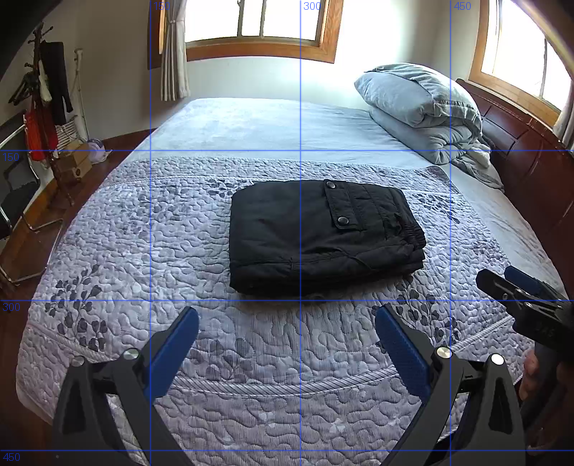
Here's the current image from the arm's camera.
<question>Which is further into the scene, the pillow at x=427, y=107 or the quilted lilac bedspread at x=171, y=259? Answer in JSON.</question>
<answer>{"value": "pillow"}</answer>
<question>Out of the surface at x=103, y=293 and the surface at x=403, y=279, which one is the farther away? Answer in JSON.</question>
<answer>{"value": "surface at x=403, y=279"}</answer>
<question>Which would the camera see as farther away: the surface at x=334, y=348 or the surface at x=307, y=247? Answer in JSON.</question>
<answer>{"value": "surface at x=307, y=247"}</answer>
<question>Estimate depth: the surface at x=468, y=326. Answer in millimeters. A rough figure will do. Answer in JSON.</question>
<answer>{"value_mm": 277}</answer>
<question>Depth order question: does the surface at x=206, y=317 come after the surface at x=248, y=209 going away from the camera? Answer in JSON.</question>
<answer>{"value": false}</answer>
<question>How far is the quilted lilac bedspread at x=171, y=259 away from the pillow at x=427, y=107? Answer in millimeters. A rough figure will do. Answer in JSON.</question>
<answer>{"value_mm": 1046}</answer>
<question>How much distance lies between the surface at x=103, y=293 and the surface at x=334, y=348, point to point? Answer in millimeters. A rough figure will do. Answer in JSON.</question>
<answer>{"value_mm": 350}</answer>
